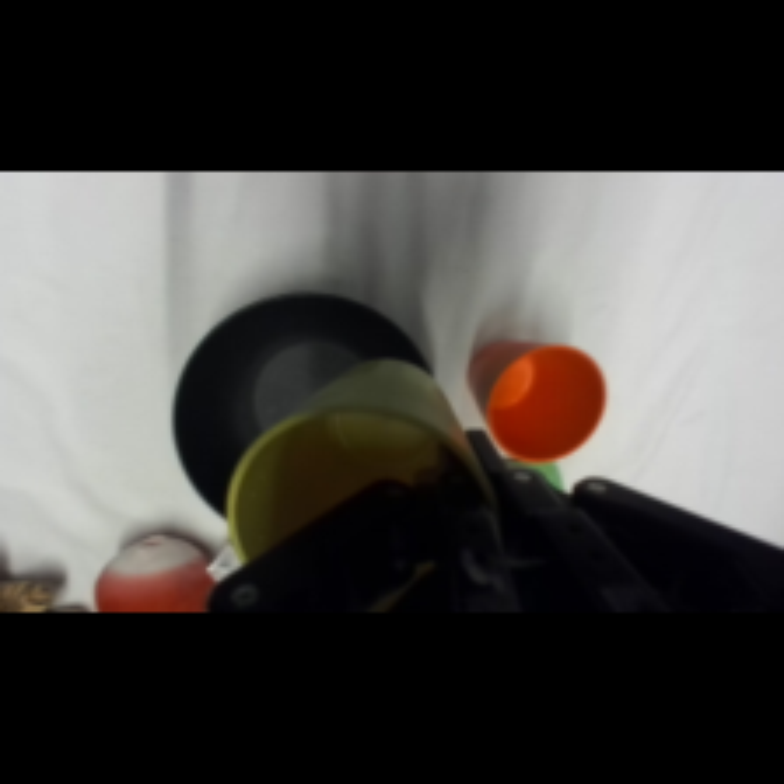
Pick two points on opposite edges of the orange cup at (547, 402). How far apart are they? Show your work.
Physical span ≈ 8.4 cm
Opposite edges: (477, 402), (603, 402)
Span in the image = 603 − 477 = 126 px
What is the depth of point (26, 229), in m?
0.284
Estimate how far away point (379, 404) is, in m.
0.119
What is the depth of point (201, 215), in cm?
29.3
